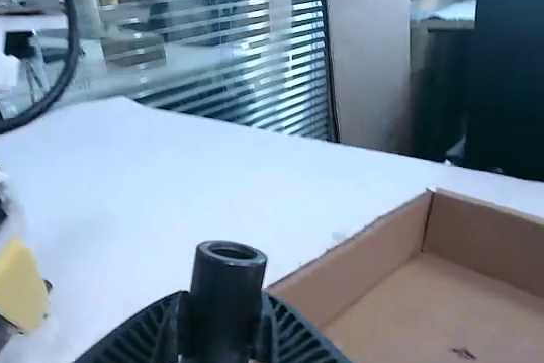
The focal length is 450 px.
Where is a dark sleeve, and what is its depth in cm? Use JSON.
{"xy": [229, 278], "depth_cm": 11.0}
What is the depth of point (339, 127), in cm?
122.1
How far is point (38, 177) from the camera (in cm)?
41.8
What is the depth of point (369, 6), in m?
1.155
